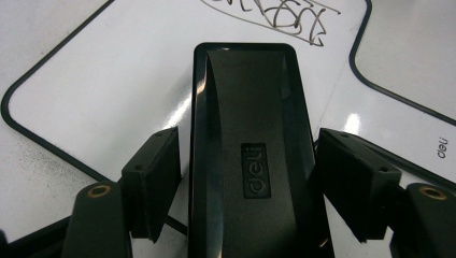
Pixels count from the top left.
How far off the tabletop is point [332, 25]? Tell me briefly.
It's 0.0 centimeters up.
